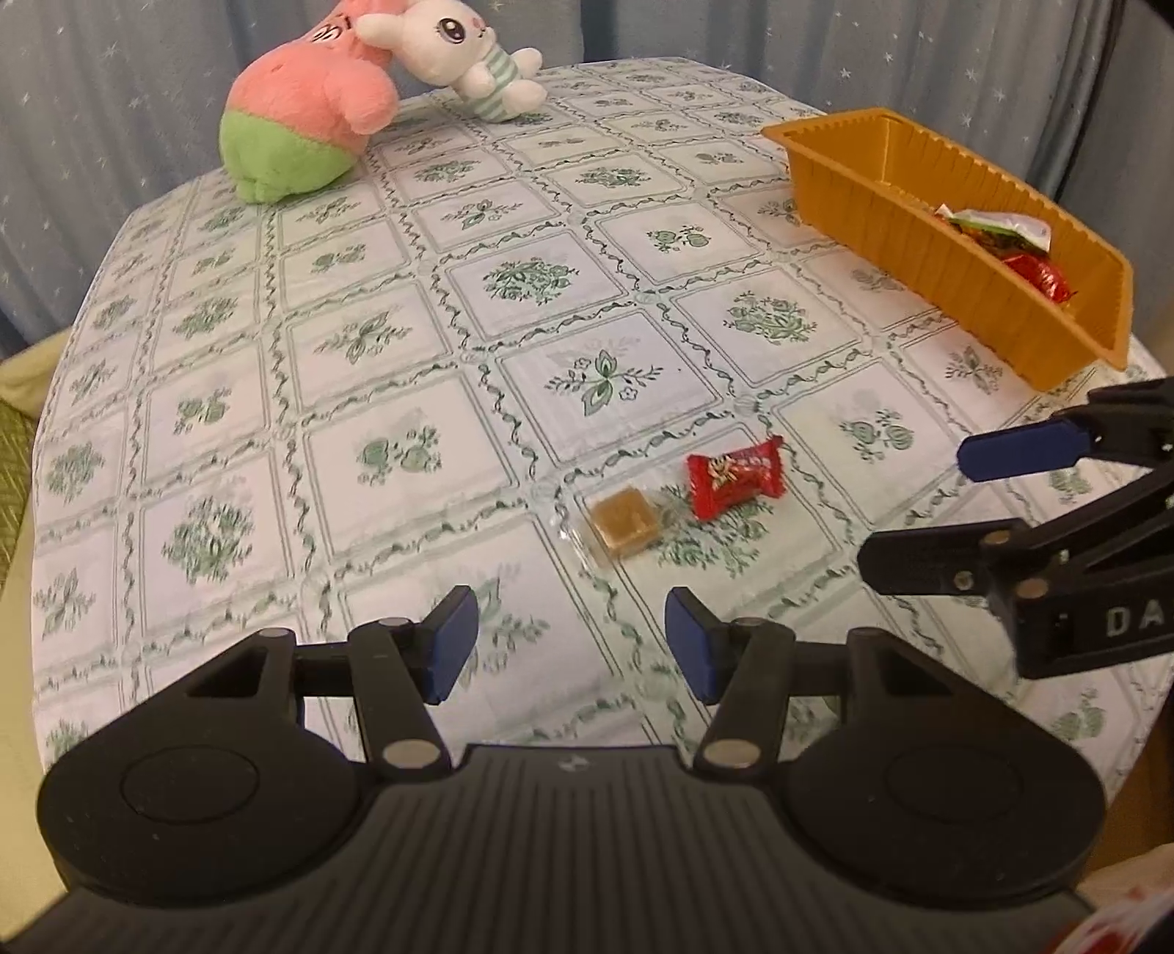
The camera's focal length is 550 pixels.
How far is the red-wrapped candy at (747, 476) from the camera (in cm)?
21.4
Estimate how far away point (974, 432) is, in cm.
22.9
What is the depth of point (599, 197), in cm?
34.9
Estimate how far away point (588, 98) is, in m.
0.49
